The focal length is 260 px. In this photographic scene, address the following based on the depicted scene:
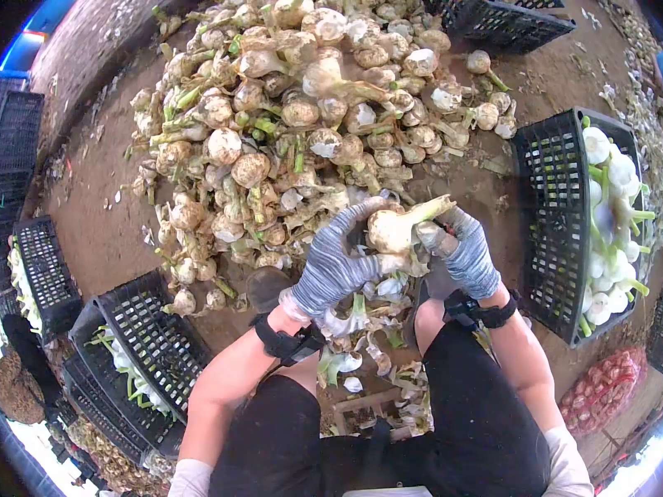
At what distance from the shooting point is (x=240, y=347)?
0.28m

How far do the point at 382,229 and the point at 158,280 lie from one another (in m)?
0.57

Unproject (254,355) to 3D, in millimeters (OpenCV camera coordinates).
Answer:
(-96, 131, 286)

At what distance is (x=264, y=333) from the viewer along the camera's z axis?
28.9 centimetres

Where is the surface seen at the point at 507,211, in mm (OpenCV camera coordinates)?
(395, -86, 468)

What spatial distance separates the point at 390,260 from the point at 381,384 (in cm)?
45.8

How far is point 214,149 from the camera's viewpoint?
29.8 cm

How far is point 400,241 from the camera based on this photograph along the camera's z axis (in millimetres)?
263

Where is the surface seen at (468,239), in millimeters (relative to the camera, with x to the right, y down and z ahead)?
(148, -11, 248)

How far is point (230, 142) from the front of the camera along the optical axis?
30.8 centimetres

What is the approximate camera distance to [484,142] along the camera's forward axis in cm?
44.5

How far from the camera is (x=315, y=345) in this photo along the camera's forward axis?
1.126ft

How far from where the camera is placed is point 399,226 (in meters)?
0.26

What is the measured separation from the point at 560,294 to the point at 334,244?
18.08 inches

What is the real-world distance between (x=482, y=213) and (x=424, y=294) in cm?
22.2

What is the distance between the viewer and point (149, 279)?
50.7cm
